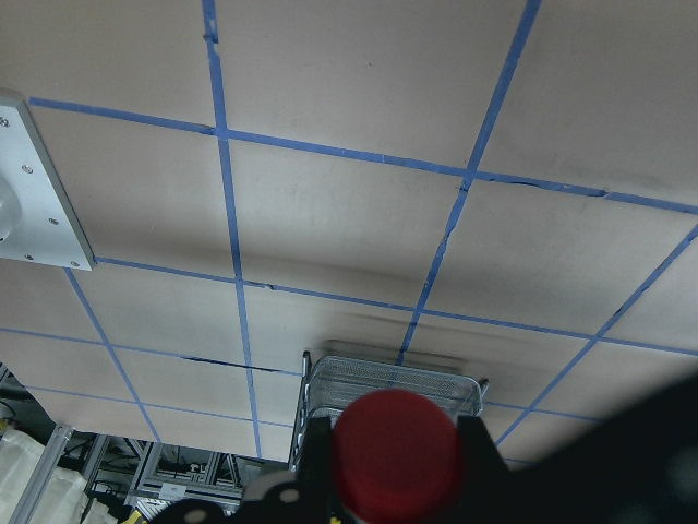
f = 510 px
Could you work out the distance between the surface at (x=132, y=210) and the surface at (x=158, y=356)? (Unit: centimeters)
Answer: Straight line: 36.2 centimeters.
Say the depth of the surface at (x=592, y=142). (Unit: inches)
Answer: Around 17.4 inches.
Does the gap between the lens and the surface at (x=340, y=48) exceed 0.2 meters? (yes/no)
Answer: Yes
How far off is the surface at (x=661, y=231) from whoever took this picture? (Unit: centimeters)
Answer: The depth is 51.3 centimeters.
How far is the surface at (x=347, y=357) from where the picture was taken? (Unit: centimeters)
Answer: Estimated at 76.5 centimeters.
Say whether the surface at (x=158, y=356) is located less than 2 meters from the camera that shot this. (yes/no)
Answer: Yes
